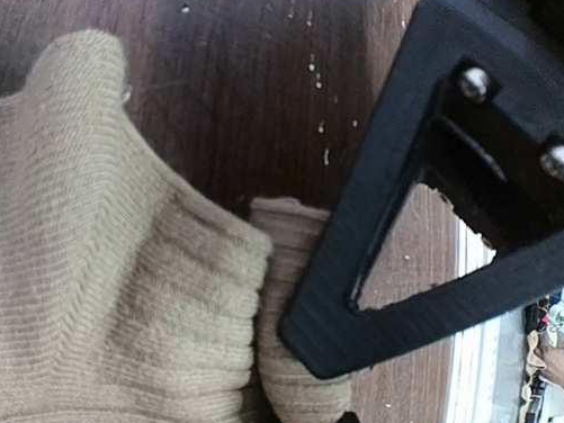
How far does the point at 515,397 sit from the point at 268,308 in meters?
0.53

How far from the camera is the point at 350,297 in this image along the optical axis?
2.82 inches

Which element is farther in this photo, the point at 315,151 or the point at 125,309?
the point at 315,151

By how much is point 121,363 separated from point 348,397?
0.171 ft

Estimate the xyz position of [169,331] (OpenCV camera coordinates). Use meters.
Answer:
(-0.022, 0.022, 0.067)

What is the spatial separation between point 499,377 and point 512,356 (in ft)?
0.27

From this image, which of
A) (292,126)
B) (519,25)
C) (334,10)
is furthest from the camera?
(334,10)

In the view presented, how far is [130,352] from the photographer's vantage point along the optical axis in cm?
6.2

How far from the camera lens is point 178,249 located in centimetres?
7.0

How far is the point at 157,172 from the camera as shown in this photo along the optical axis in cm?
6.8

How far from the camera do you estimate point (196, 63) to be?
0.269ft

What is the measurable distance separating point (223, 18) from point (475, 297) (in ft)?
0.28

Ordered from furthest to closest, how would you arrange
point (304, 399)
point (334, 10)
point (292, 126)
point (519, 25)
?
1. point (334, 10)
2. point (292, 126)
3. point (304, 399)
4. point (519, 25)

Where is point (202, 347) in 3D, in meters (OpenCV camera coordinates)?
(-0.016, 0.027, 0.071)

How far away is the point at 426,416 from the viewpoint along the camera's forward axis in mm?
171

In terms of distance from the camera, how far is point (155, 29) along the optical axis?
2.91 inches

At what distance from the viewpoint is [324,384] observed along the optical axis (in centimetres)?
7.8

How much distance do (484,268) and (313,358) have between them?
0.04 metres

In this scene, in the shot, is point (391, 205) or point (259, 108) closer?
point (391, 205)

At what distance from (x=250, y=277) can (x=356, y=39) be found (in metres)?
0.11

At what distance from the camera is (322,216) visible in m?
0.09

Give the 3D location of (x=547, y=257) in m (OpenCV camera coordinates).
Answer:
(0.046, 0.007, 0.054)

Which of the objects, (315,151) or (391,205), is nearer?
(391,205)
